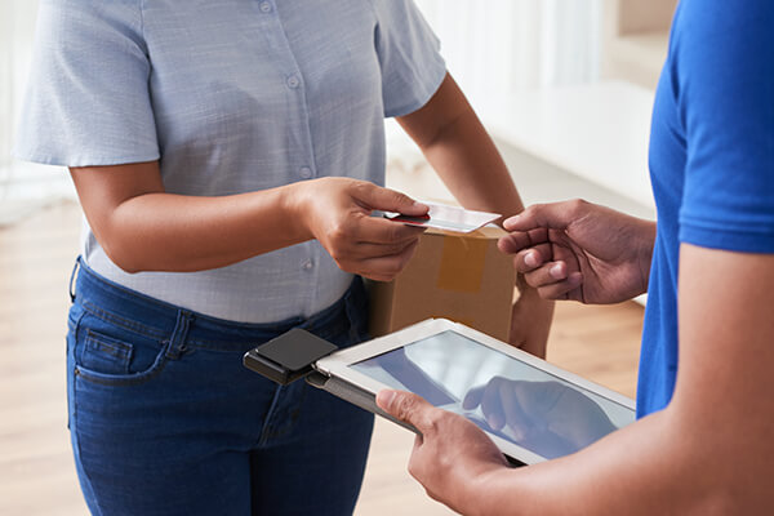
The white credit card has a depth from the camera of 1.1 m.
At its longest, the white credit card measures roughly 0.1 m.
The distance from the camera to the jeans belt loop at (x=179, y=334) is 1.2 m.
